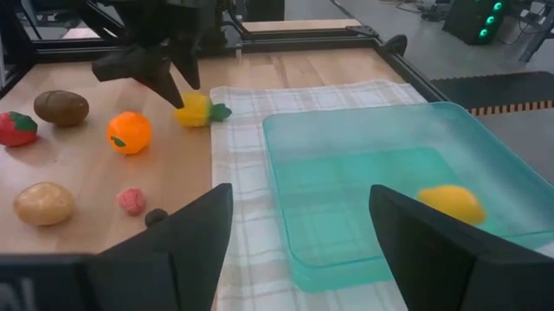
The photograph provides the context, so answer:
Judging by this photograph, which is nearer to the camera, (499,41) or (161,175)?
(161,175)

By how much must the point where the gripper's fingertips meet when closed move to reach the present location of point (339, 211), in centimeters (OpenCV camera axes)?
(6.4, 4.9, 21.6)

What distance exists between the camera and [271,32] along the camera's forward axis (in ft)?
2.119

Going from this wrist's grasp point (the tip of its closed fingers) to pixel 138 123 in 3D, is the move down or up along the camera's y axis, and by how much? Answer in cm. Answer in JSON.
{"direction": "up", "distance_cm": 5.6}

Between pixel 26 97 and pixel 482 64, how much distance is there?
3.199 m

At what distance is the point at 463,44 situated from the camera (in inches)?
113.09

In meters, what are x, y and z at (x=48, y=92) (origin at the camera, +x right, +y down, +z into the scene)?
(-0.317, -0.084, 0.387)

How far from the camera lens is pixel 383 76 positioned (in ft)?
1.805

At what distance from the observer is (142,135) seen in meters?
0.359

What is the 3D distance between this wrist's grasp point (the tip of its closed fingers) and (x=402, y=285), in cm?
4.3

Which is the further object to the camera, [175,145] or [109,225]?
[175,145]

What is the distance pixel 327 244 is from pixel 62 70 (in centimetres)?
57.6

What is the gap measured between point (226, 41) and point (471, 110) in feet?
6.828

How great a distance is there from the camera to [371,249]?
0.288 m

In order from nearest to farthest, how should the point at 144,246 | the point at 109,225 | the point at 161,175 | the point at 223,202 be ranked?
1. the point at 144,246
2. the point at 223,202
3. the point at 109,225
4. the point at 161,175

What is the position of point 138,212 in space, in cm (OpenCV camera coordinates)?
(-15.0, 6.6, 30.4)

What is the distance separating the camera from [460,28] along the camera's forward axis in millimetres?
2929

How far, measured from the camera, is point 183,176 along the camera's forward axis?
13.71 inches

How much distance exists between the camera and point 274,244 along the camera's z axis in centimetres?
28.7

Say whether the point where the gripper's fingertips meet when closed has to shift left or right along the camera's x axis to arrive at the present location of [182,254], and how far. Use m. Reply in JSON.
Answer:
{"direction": "left", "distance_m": 0.031}

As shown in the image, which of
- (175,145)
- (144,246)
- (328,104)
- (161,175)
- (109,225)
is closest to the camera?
(144,246)

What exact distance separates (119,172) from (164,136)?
78 mm

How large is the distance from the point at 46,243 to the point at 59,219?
0.087ft

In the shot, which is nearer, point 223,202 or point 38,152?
point 223,202

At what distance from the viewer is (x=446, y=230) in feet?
0.226

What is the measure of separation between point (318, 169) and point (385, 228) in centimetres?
26.8

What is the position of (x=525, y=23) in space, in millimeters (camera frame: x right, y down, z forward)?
(2401, -1245, 2671)
